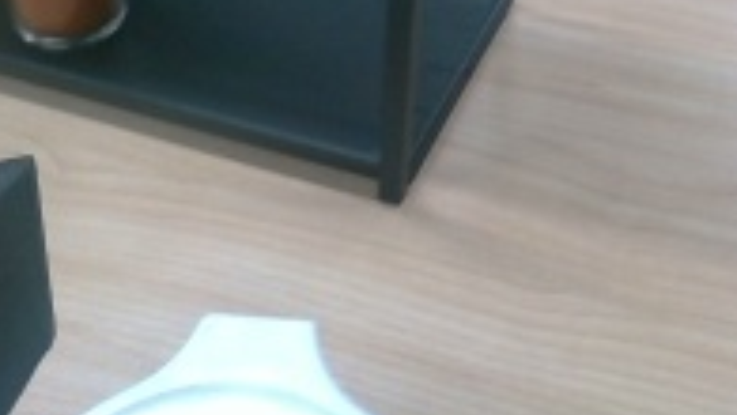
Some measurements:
the surface at (568, 152) vs the surface at (247, 284) farther: the surface at (568, 152)
the surface at (670, 69) vs the surface at (655, 171) farther: the surface at (670, 69)
the surface at (640, 341) vs the surface at (228, 24) farther: the surface at (228, 24)
